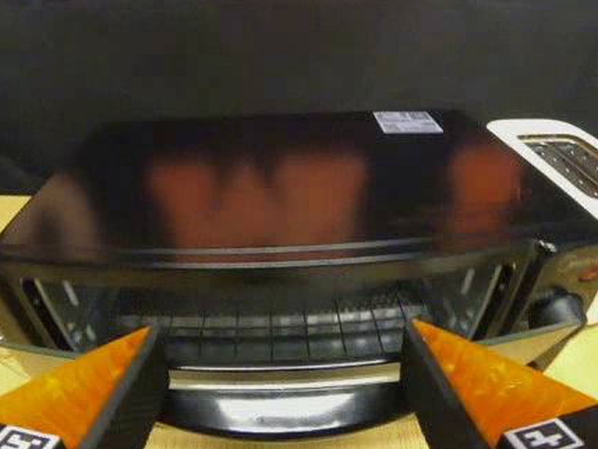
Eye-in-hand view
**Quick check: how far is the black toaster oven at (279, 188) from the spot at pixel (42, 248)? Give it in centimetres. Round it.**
13 centimetres

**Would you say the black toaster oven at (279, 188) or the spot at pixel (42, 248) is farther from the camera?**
the black toaster oven at (279, 188)

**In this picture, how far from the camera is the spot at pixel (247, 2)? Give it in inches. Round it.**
21 inches

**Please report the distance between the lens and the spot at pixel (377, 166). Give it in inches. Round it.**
11 inches

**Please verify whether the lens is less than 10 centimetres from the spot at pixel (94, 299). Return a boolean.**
false

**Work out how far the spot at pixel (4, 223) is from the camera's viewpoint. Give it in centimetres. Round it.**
53 centimetres

